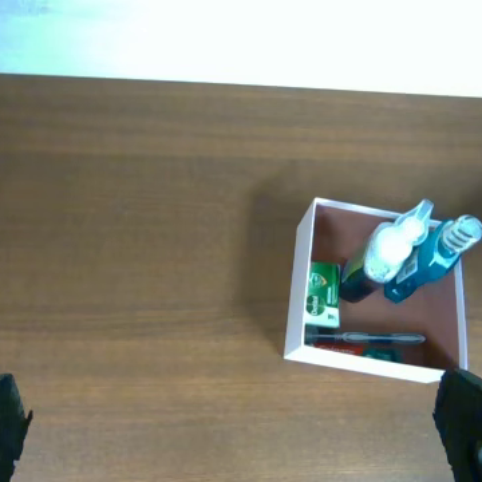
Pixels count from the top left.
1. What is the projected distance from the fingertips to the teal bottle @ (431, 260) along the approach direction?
That'd be 36 centimetres.
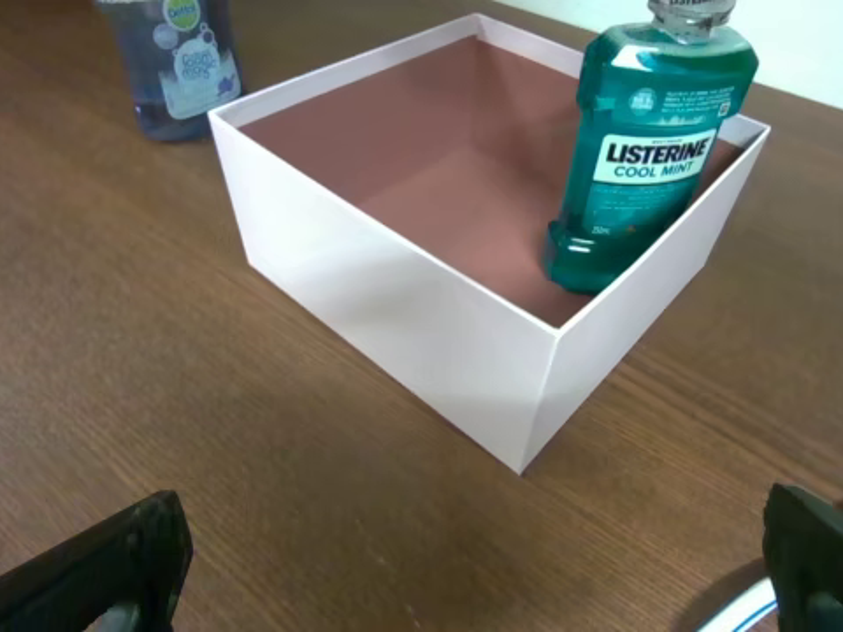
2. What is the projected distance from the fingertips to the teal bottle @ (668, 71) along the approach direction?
That'd be 18 centimetres.
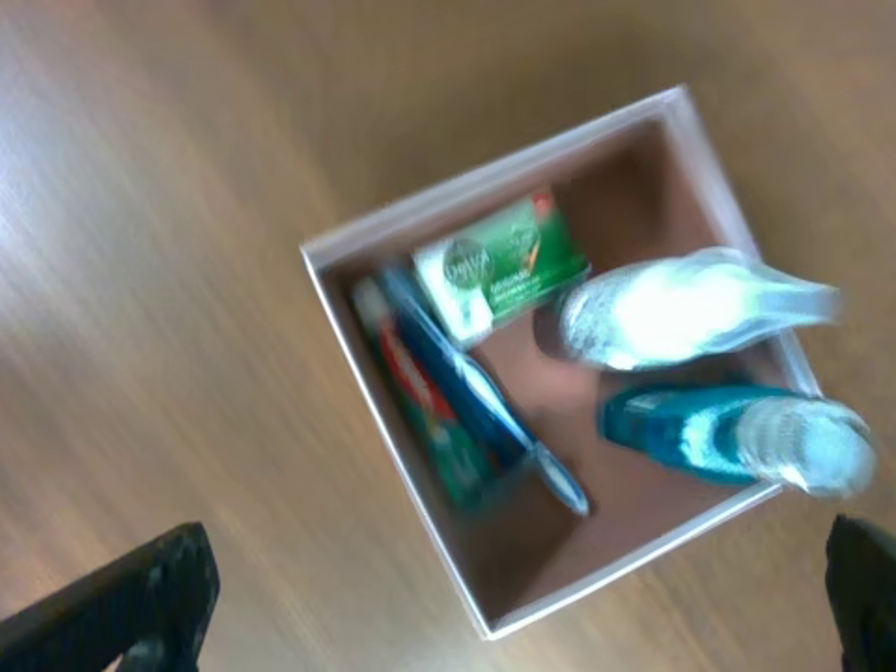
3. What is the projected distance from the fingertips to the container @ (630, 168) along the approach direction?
That'd be 29 centimetres.
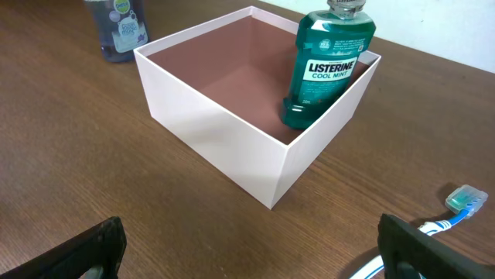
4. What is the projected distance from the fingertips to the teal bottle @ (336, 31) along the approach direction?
That'd be 18 centimetres.
